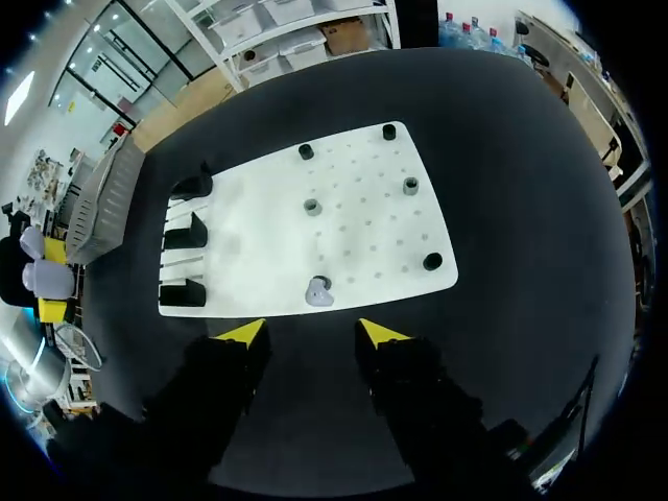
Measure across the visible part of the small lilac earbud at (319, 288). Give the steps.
Actual size ≈ 1.9 cm
Opposite edges: (319, 277), (319, 307)
Apparent size = 307 - 277 = 30 px
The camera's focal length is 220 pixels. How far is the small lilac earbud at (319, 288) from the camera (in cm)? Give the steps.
Distance from the camera = focal length · actual size / apparent size = 220 · 1.9 / 30 = 13.9 cm
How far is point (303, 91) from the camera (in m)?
0.244
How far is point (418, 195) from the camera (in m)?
0.160
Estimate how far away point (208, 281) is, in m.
0.191
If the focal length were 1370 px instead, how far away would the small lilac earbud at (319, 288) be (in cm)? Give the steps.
Distance from the camera = focal length · actual size / apparent size = 1370 · 1.9 / 30 = 86.8 cm
